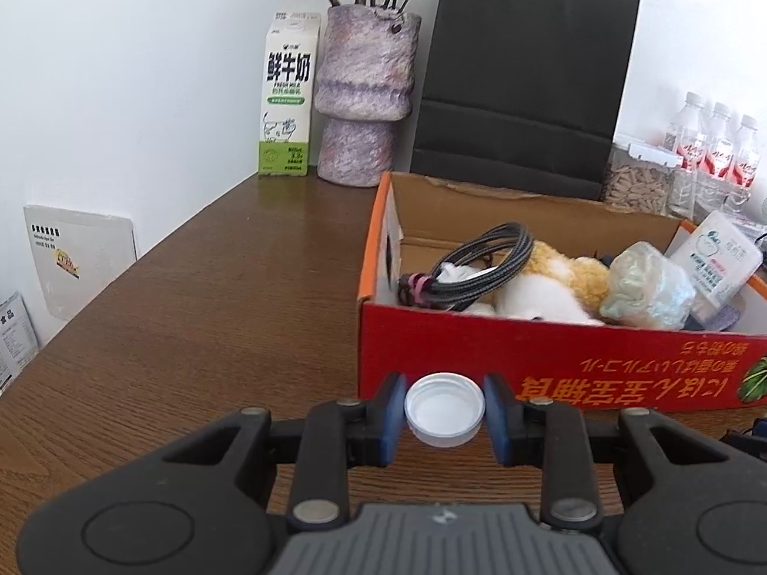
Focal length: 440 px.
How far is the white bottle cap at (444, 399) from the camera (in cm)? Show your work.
True size ≈ 2.3 cm
Endpoints: (444, 372), (444, 447)
Size in the image = 447 - 372 = 75 px
Distance from the camera = focal length × true size / size in the image = 440 × 2.3 / 75 = 13.5 cm
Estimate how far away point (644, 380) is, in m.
0.238
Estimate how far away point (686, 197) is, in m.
0.543
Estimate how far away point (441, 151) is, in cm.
54.9
